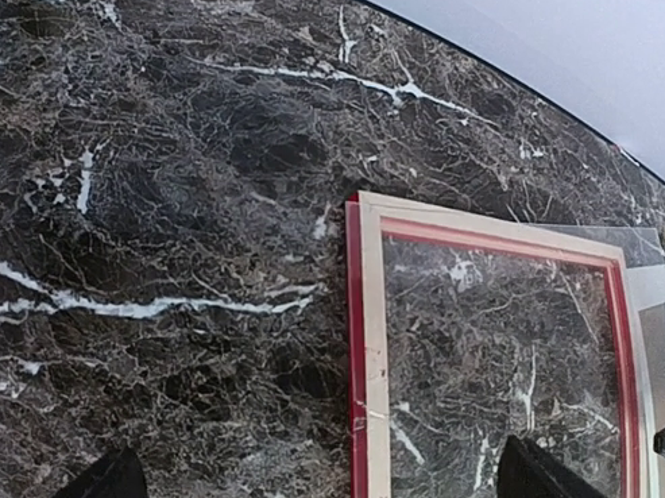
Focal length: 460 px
Looking at this photo, what's the depth of point 479,235, in centimeters? Reply in plain English.
34.4 cm from the camera.
Guess how far point 650,404 is from the lens. (Unit: centimeters) Reply in plain English.
The depth is 41.9 cm.
how far behind point 301,397, depth-wise, is point 513,301, in centimeters? Reply in plain English.
Looks like 10.1 cm.
what is distance between point 513,301 and point 479,235
(Unit: centimeters) Reply in plain English.
Best guess: 6.6 cm.
